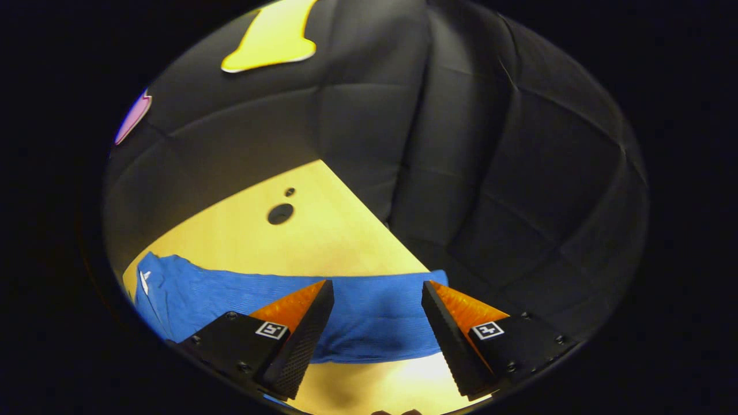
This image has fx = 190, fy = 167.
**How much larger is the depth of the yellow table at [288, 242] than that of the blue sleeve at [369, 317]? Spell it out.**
nine centimetres

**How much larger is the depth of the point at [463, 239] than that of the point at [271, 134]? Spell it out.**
thirty centimetres

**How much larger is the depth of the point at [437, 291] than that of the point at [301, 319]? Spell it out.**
four centimetres

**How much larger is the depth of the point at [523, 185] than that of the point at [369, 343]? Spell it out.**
twenty-one centimetres

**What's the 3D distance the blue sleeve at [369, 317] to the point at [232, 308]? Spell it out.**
nineteen centimetres

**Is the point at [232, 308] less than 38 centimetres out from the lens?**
yes

